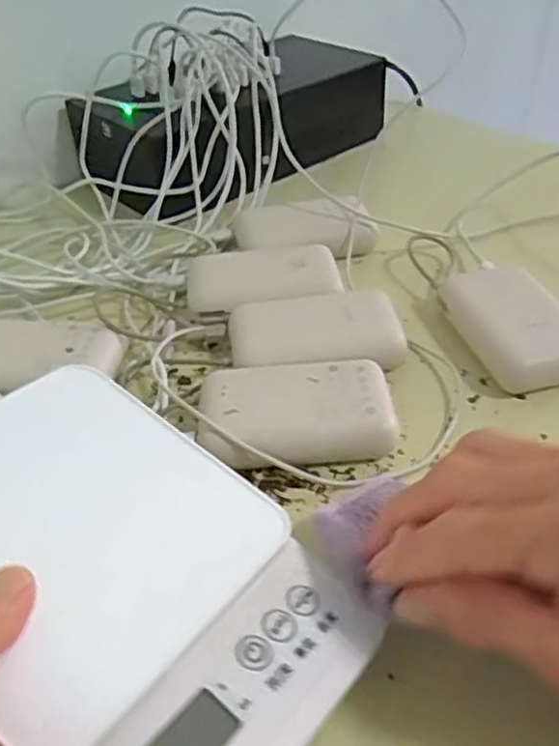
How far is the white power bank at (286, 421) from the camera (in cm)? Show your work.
Edges: (196, 436), (398, 421)
Physical size ≈ 11.0 cm
Size in the image = sqrt((398 - 196)^2 + (436 - 421)^2) = 203 px
Focal length ≈ 690 px
Distance = focal length * physical size / size in the image = 690 * 11.0 / 203 = 37.4 cm
